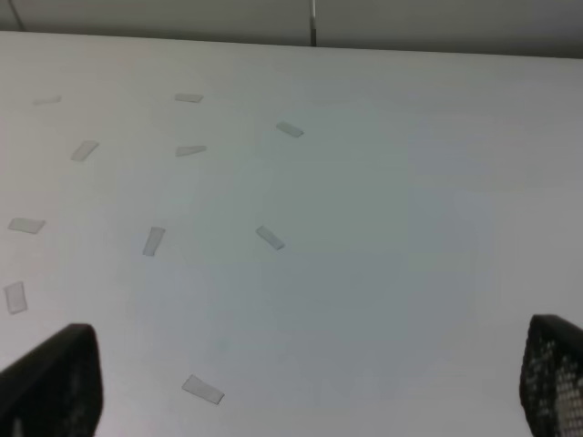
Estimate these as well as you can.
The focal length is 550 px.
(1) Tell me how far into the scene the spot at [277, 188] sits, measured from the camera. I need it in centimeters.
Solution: 49 cm or so.
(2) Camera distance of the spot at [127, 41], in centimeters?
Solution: 67 cm.
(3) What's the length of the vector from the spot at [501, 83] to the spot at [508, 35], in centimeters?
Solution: About 7 cm.
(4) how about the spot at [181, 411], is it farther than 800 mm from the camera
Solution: no
